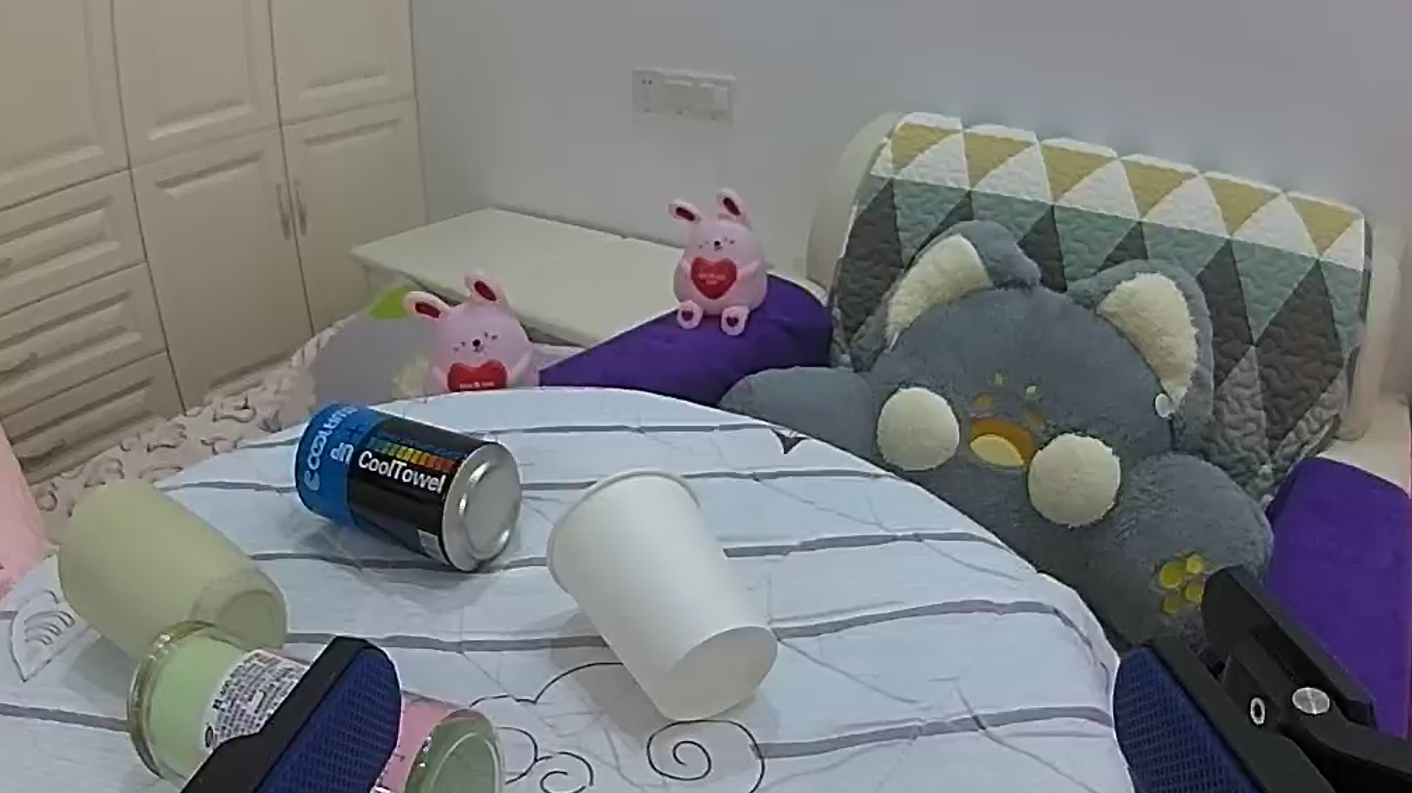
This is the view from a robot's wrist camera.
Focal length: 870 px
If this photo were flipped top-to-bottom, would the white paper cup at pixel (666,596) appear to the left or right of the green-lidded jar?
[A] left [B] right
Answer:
B
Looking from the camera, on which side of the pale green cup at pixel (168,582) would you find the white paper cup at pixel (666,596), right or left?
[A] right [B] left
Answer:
A
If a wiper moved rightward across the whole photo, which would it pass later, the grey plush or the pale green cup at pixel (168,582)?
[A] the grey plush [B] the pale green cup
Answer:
A
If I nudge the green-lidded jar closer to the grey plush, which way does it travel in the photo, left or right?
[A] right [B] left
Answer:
A
